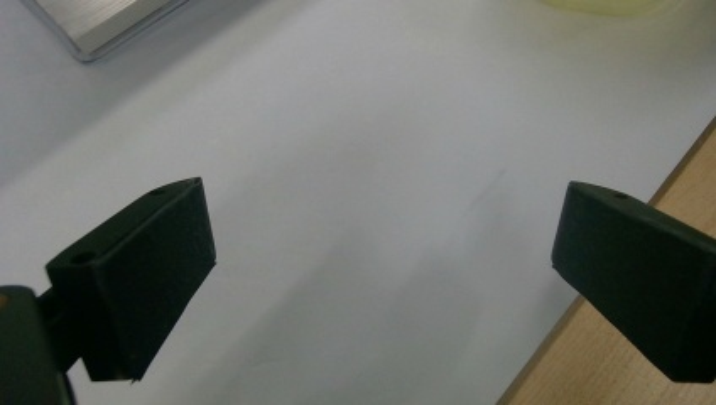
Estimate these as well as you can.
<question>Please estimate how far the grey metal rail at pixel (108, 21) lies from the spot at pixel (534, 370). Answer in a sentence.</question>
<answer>The direct distance between the grey metal rail at pixel (108, 21) and the spot at pixel (534, 370) works out to 25.3 cm.</answer>
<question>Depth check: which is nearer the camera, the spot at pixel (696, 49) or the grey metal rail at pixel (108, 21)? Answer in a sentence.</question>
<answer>Out of the spot at pixel (696, 49) and the grey metal rail at pixel (108, 21), closest to the camera is the spot at pixel (696, 49).</answer>
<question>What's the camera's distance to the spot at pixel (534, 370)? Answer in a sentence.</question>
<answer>The range from the camera to the spot at pixel (534, 370) is 11.3 cm.</answer>
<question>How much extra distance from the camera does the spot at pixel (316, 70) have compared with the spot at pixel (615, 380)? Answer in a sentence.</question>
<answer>The extra depth of the spot at pixel (316, 70) over the spot at pixel (615, 380) is 7.1 cm.</answer>
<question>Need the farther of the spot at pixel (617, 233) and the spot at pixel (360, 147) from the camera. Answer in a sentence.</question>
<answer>Of the spot at pixel (617, 233) and the spot at pixel (360, 147), the one sitting further away is the spot at pixel (360, 147).</answer>
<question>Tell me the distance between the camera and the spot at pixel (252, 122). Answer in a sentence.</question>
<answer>From the viewpoint of this photo, the spot at pixel (252, 122) is 16.9 cm away.</answer>
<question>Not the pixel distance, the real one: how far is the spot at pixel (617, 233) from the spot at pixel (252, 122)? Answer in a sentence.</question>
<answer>Between the spot at pixel (617, 233) and the spot at pixel (252, 122), the distance is 14.6 cm.</answer>
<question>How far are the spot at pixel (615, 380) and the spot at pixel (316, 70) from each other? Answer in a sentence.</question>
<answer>From the spot at pixel (615, 380) to the spot at pixel (316, 70) it is 17.0 cm.</answer>
